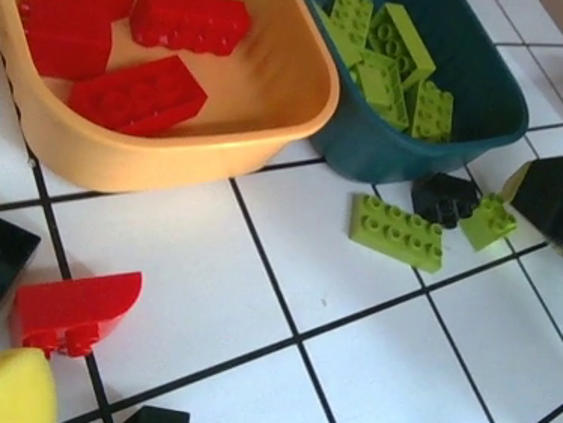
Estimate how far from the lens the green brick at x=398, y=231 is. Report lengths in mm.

Seen from the camera, the green brick at x=398, y=231 lies at a depth of 365 mm.

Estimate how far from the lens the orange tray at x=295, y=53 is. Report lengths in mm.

Seen from the camera, the orange tray at x=295, y=53 lies at a depth of 345 mm.

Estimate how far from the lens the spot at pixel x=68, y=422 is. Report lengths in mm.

Seen from the camera, the spot at pixel x=68, y=422 lies at a depth of 253 mm.

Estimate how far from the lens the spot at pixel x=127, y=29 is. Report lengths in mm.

Seen from the camera, the spot at pixel x=127, y=29 lies at a depth of 354 mm.

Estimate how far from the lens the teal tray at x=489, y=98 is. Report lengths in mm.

Seen from the camera, the teal tray at x=489, y=98 lies at a depth of 425 mm.

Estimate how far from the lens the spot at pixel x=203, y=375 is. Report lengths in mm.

Seen from the camera, the spot at pixel x=203, y=375 lies at a depth of 285 mm.

